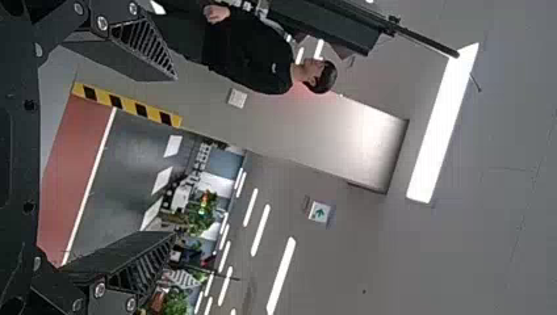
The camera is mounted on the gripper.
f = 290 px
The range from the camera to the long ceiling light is 6.9 feet.
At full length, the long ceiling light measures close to 4.0 feet.
